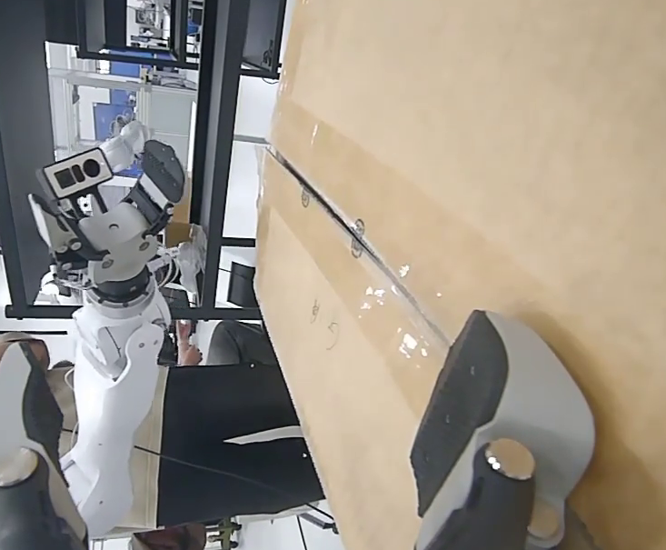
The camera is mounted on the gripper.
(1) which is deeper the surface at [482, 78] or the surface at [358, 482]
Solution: the surface at [358, 482]
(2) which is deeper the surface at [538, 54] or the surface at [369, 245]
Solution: the surface at [369, 245]
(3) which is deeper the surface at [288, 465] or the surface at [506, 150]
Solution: the surface at [288, 465]
